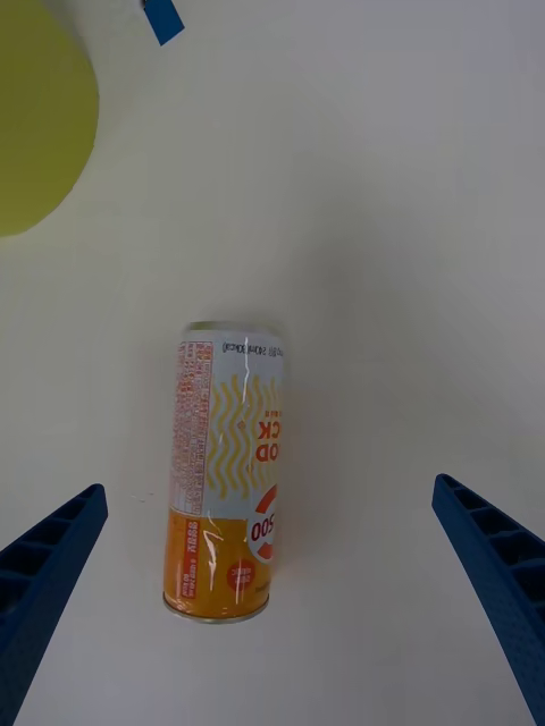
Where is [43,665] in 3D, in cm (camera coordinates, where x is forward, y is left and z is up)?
(27.6, 14.0, -18.8)

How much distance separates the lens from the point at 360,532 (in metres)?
0.225

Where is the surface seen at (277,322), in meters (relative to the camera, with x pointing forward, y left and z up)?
(0.245, -0.005, 0.024)

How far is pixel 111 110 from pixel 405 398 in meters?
0.257

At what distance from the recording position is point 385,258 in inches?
9.06

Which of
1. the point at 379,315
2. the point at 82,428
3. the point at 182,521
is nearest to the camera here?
the point at 182,521

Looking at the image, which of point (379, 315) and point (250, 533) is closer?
point (250, 533)

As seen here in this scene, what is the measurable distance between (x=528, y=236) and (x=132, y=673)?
32.0cm

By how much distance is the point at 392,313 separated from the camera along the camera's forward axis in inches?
8.96

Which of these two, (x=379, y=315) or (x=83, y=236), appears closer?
(x=379, y=315)

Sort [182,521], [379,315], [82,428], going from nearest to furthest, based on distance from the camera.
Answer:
[182,521] → [379,315] → [82,428]

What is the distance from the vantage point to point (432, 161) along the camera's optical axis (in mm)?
226

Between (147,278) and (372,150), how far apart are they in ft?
0.483

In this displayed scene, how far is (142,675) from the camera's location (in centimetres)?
25.6

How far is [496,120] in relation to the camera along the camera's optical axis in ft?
0.717

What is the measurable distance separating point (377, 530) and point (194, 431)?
0.105 metres

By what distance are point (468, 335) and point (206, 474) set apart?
141 millimetres

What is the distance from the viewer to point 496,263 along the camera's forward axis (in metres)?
0.215

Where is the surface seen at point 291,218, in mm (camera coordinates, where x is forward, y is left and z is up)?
(246, -13, 82)

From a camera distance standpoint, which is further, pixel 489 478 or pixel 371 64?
pixel 371 64

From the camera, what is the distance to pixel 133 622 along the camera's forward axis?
0.852 feet

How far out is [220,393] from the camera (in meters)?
0.197

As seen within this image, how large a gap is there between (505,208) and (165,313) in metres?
0.189
